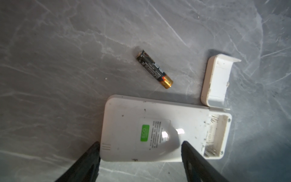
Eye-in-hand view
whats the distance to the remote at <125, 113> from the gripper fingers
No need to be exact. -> Approximately 4 centimetres.
